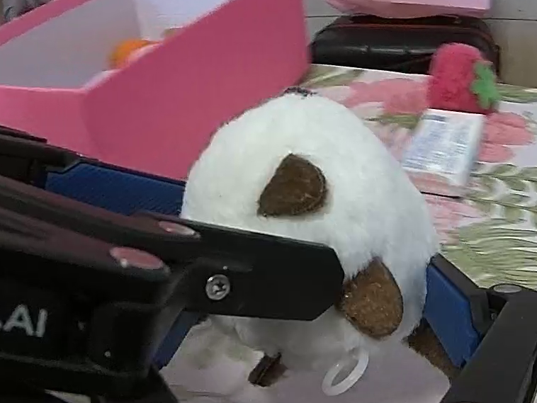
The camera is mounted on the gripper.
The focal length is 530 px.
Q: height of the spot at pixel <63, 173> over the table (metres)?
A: 0.124 metres
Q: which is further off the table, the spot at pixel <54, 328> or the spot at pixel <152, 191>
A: the spot at pixel <54, 328>
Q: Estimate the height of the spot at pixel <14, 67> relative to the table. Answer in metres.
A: 0.071 metres
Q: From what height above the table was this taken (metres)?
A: 0.199 metres
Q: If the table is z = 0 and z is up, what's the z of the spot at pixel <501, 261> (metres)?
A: 0.000 metres
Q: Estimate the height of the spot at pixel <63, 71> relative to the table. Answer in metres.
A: 0.042 metres
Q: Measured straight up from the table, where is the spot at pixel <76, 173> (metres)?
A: 0.122 metres
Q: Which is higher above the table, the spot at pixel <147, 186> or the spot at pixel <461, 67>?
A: the spot at pixel <147, 186>
